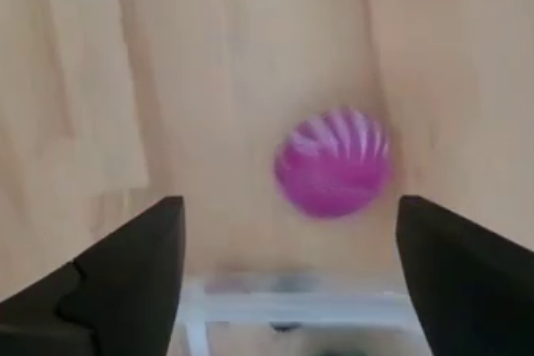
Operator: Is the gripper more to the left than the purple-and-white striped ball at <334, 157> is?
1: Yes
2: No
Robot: 1
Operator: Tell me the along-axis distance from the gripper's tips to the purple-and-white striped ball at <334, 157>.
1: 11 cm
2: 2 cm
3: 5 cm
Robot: 1
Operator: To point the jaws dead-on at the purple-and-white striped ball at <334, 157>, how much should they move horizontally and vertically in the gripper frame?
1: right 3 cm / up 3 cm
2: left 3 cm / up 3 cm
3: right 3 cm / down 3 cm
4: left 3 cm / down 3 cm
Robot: 3
